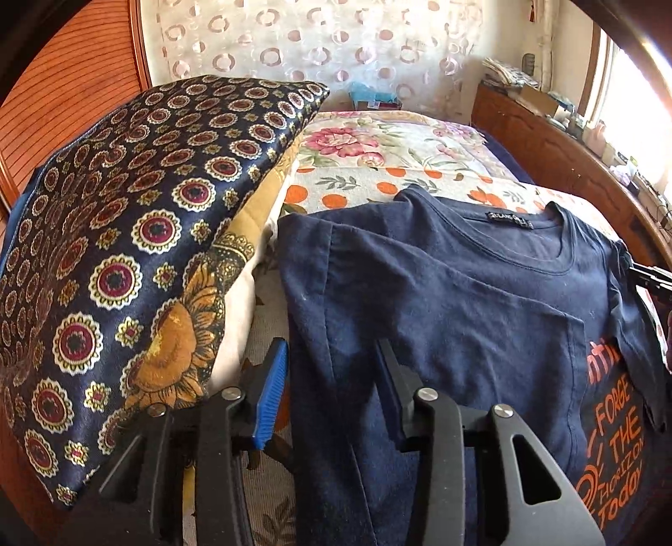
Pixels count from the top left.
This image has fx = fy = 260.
For this image, determine the depth of the point at (258, 316). Give it in cm. Answer in JSON. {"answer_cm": 14.1}
The point at (361, 143) — depth, in cm? Answer in JSON. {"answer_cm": 84.9}
Tell me if the point at (521, 285) is farther away than the point at (267, 423). Answer in JSON. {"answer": true}
Depth to the point at (544, 285), please. Give it in cm. Answer in JSON. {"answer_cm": 15.3}
